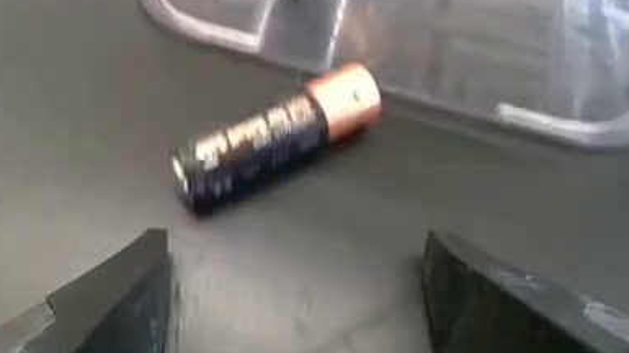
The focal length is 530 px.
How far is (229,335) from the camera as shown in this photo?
0.346 ft

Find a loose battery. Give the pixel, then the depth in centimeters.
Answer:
[276, 139], 11.4 centimeters

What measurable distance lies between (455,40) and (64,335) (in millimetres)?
118

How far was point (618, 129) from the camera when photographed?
136 millimetres

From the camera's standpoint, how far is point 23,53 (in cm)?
12.5

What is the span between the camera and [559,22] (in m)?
0.148

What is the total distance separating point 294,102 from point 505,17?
6.6 centimetres

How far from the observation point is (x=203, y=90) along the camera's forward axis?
0.127 meters

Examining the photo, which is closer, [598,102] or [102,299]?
[102,299]

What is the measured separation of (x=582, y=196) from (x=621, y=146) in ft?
0.056

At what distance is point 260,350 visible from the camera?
0.106 m

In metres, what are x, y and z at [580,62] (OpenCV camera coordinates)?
(0.066, -0.029, 0.143)

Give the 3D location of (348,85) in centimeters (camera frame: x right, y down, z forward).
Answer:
(0.7, -2.0, 12.1)

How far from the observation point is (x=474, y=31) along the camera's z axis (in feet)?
0.471

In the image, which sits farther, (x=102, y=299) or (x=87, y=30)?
(x=87, y=30)

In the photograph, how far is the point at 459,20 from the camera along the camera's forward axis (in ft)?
0.475

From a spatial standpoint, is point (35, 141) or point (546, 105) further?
point (546, 105)

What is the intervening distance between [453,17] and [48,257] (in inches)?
4.58
